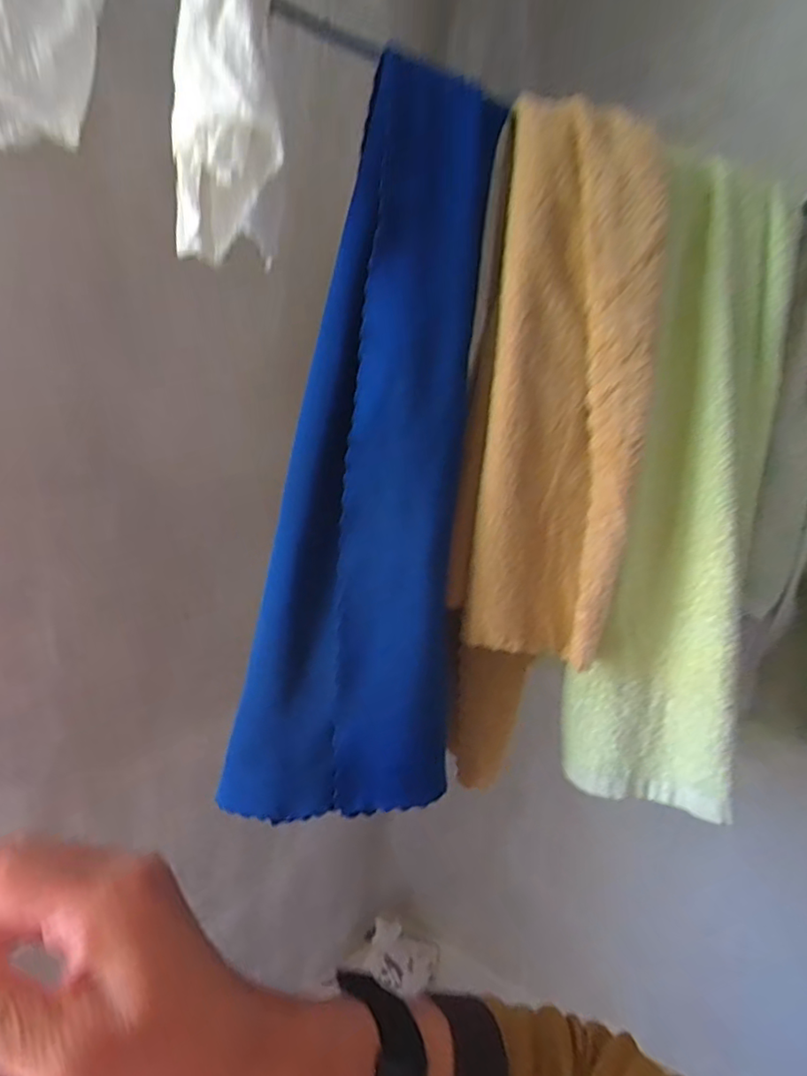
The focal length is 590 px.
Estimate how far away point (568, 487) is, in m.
0.324
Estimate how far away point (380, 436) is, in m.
0.291
